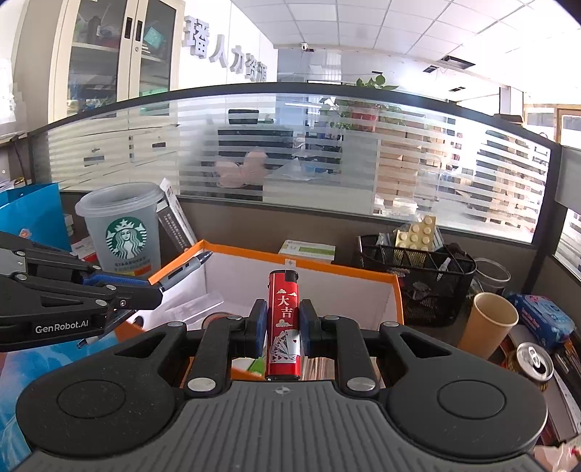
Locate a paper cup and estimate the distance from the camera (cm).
[486, 320], 25.7 cm

